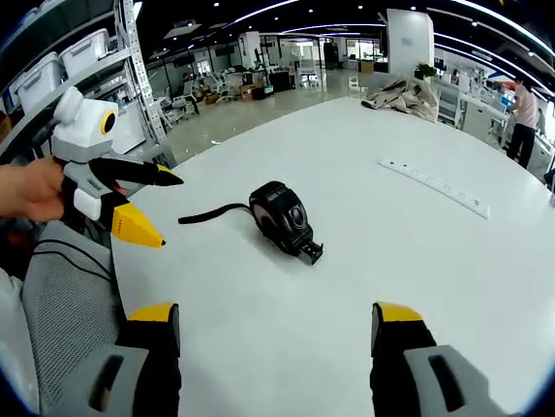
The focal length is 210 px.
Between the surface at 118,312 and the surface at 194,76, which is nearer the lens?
The surface at 118,312, by the look of it.
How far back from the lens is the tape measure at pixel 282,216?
Roughly 24.1 cm from the viewpoint.
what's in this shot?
A black tape measure with a wrist strap lies on a white table in an open office, with a white power strip and a bunched-up cloth farther back and a hand holding a yellow-tipped gripper at the left.
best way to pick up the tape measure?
Grip it across the sides of its case, keeping clear of the strap and the hook end.
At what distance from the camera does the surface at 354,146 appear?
It's about 49.1 cm away.
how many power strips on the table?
just one
